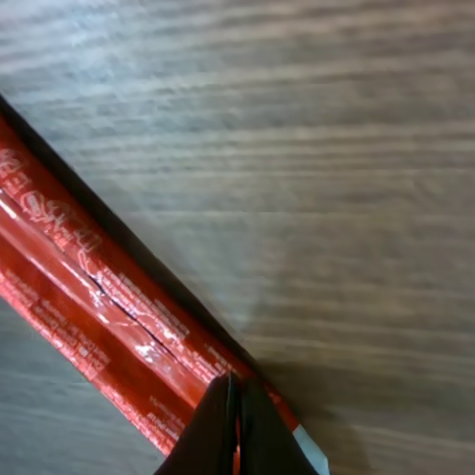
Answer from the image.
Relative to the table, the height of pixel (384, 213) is 0 mm.
